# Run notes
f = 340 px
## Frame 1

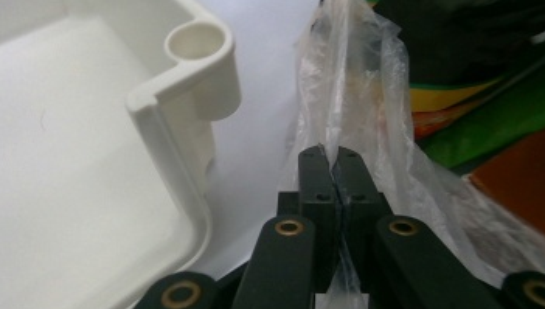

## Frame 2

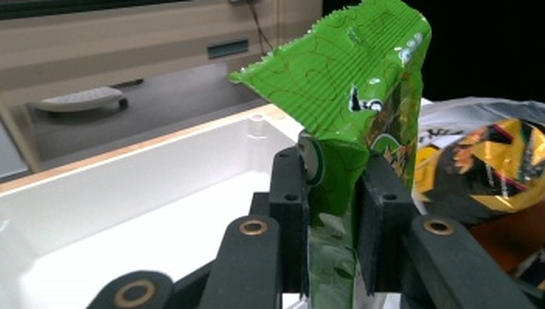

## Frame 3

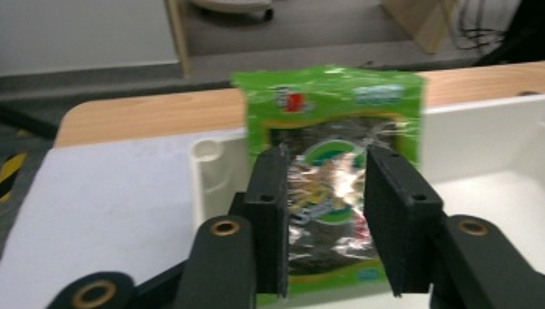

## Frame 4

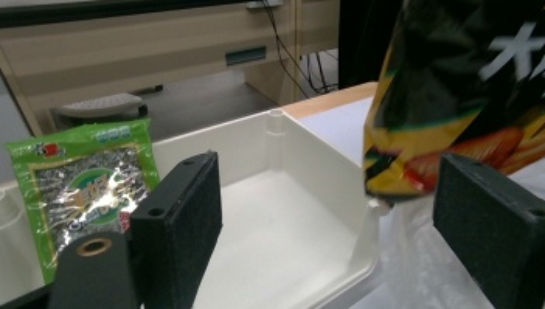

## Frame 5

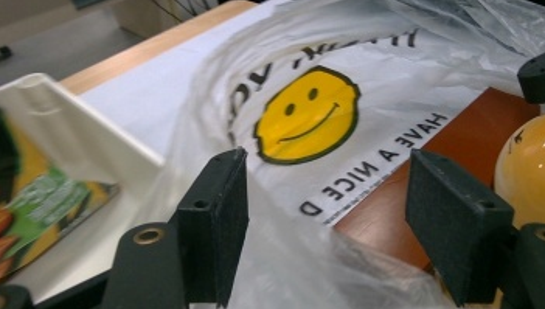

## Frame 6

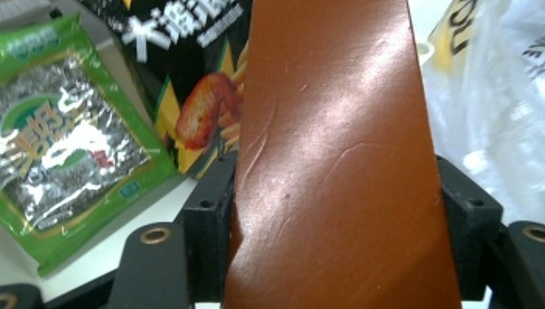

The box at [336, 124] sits 0.09m from the camera.
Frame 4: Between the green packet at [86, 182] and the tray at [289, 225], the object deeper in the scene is the tray.
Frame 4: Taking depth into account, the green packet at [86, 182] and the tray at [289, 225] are 0.20m apart.
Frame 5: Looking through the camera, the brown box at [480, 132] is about 0.21m away.
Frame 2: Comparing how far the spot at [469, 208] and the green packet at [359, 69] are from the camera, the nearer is the green packet at [359, 69].
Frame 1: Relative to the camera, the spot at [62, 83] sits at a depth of 0.20m.
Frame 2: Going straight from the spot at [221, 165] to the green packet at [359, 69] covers 0.34m.
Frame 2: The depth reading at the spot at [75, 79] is 1.34m.
